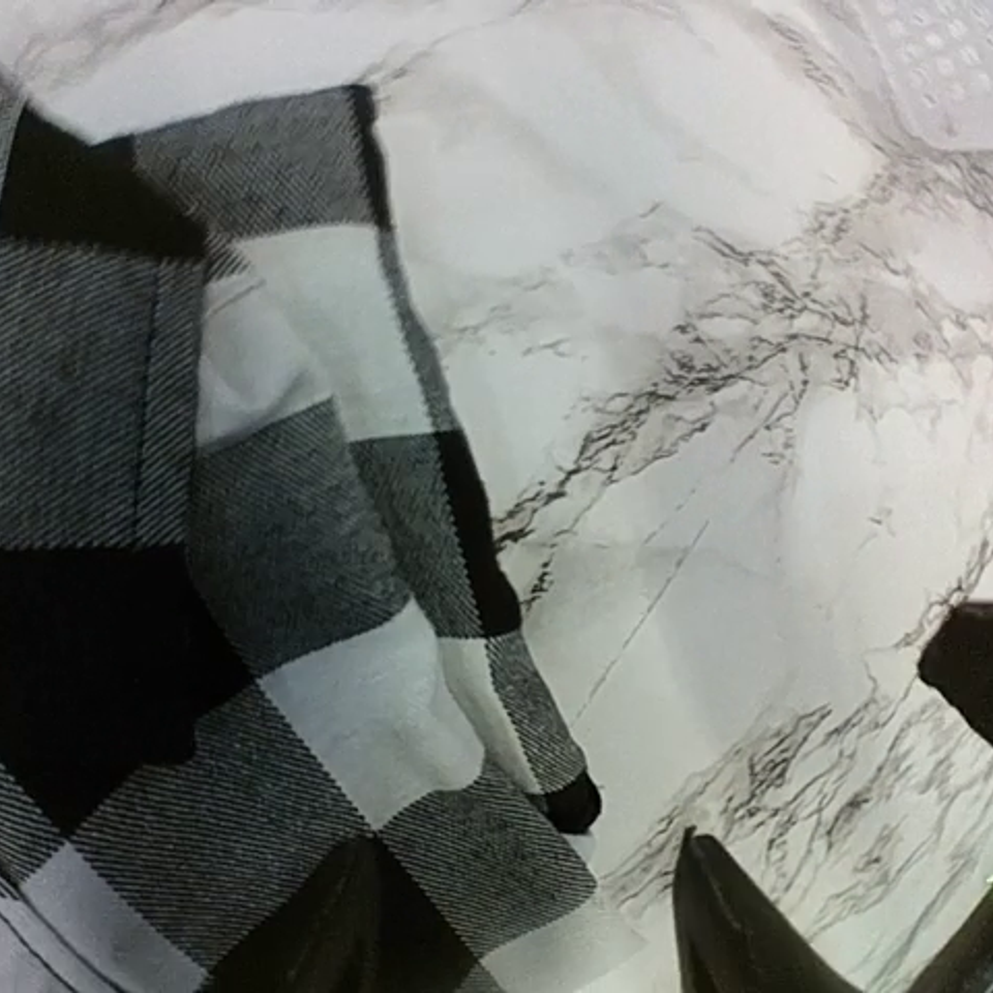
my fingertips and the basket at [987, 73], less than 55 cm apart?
Yep.
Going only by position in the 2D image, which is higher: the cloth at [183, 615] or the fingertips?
The cloth at [183, 615].
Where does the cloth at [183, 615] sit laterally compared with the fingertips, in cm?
Left: 4.6 cm.
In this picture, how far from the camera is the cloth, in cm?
8.5 cm.
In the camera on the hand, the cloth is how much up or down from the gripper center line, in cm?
Up: 3.9 cm.
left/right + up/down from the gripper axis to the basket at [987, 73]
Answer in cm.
Right: 16.6 cm, up: 15.6 cm.
